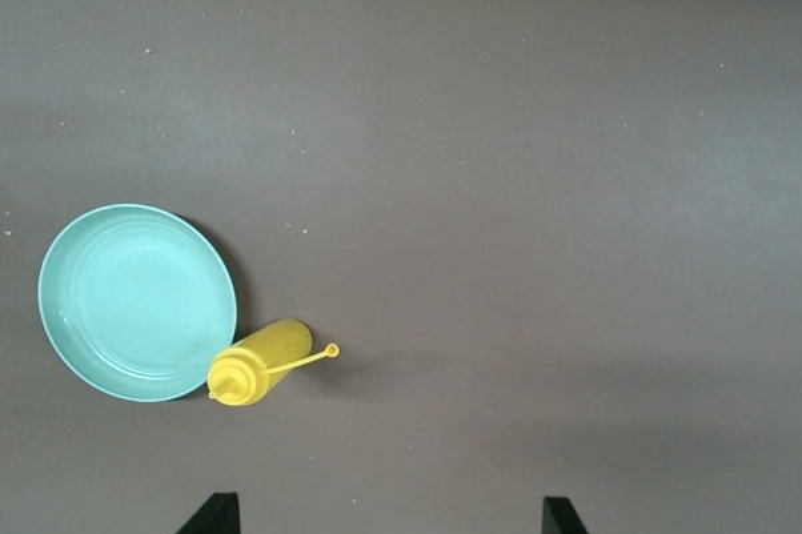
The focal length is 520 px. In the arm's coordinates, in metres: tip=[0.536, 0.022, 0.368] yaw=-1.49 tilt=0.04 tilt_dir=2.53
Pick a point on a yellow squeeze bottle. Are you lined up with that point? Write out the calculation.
Yellow squeeze bottle: at (249, 368)
Spot straight below the gripper: (425, 325)
Offset right in the picture: about -0.130 m
Offset up in the picture: about -0.008 m
Picture right, in the arm's axes = (cos(yaw), sin(yaw)) = (cos(-1.49), sin(-1.49)) = (0.081, -0.997)
Picture up, in the arm's axes = (-sin(yaw), cos(yaw)) = (0.997, 0.081)
Move = offset right * picture right + offset up * picture up = -0.130 * (0.081, -0.997) + (-0.008) * (0.997, 0.081) = (-0.019, 0.129) m
Goal = tip + move = (0.536, 0.022) + (-0.019, 0.129) = (0.517, 0.151) m
Length of the move = sqrt((-0.019)^2 + 0.129^2) = 0.130 m
Lined up (within 0.02 m)? 0.130 >= 0.02, so no
